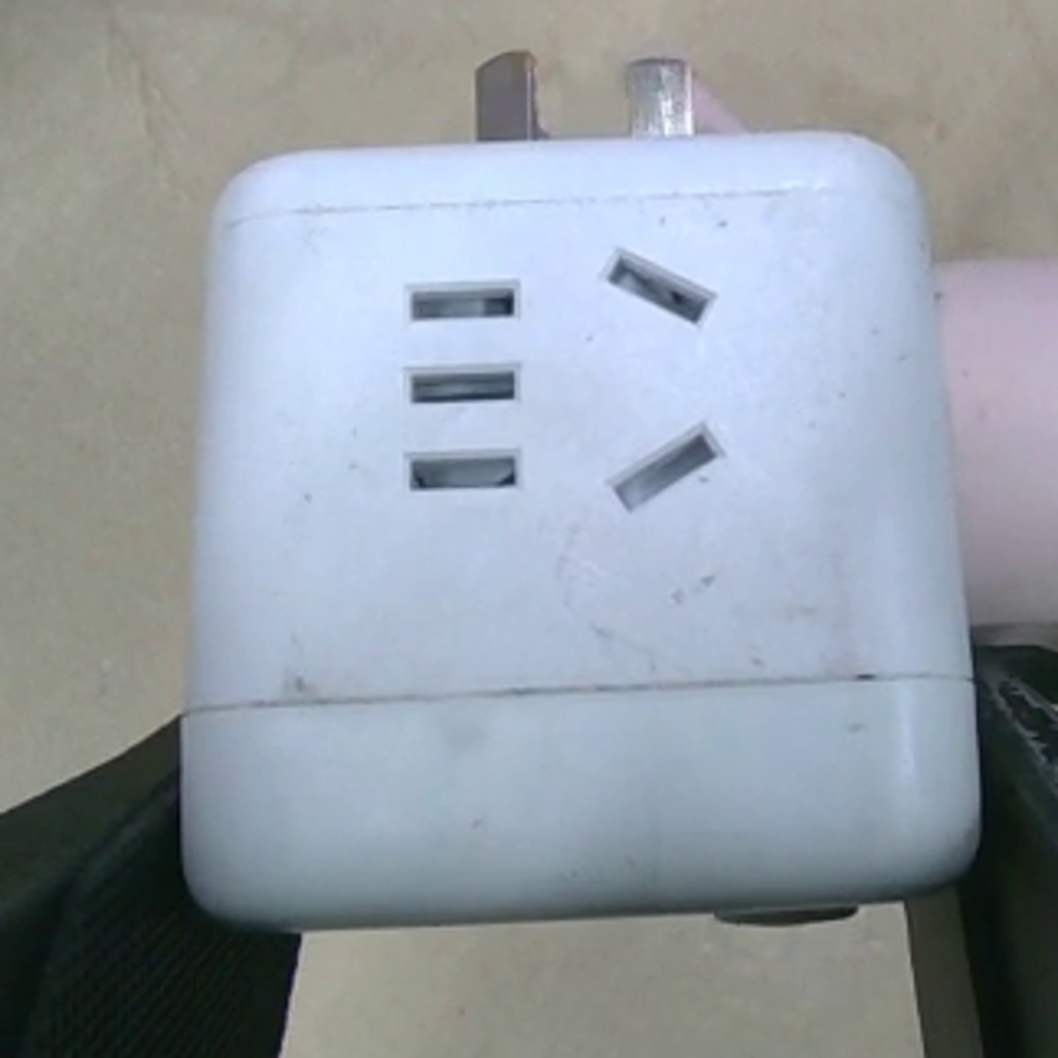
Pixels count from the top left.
Would a 90 millimetres slot accommodate the white cube socket widthwise?
Yes
How far away from the viewer does the pale pink block at (x=1030, y=339) sit, in millimetres? Digits only.
117
How far away from the viewer does the white cube socket sit, in millimetres? Digits only.
95
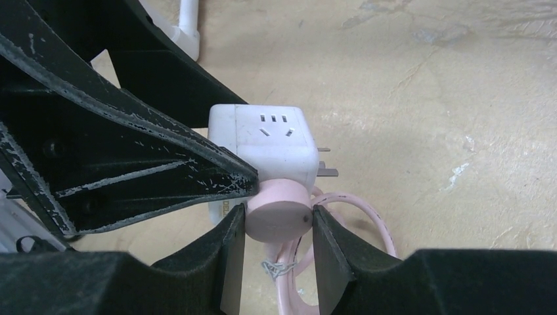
Would a 50 millimetres slot accommodate the pink plug widthwise?
Yes
How far away from the viewer does the pink plug sit, in millimetres? Digits only.
138
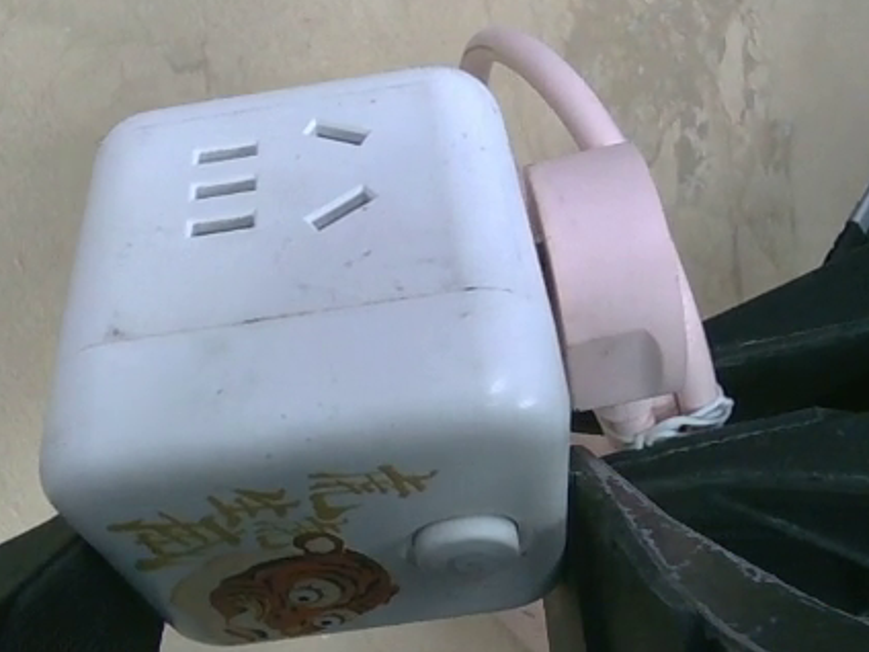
How far away from the viewer does the white cube socket sit, in millimetres? Digits only.
88
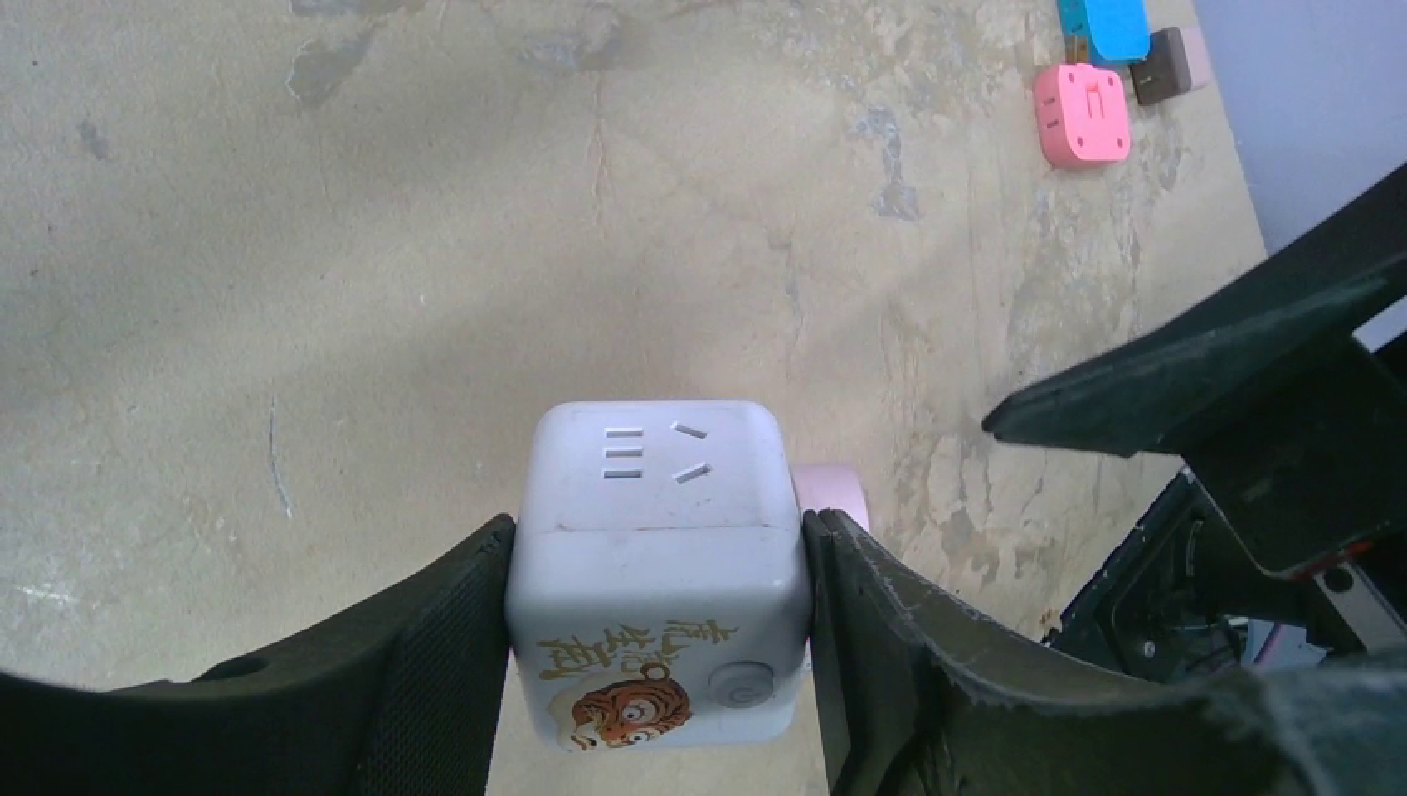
How far away from the viewer does the white cube socket sit, in millimetres? Digits only.
125
